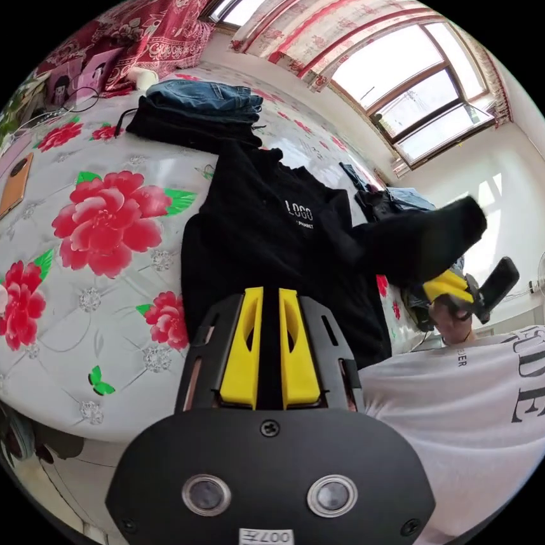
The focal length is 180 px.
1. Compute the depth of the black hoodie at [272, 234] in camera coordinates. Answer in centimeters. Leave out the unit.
40.8
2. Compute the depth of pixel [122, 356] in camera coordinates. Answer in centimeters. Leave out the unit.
18.6
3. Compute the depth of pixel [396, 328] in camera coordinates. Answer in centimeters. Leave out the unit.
69.5
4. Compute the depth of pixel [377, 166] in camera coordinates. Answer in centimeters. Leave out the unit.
226.8
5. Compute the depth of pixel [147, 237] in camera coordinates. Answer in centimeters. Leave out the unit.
27.7
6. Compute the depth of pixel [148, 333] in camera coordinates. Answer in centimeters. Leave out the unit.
22.3
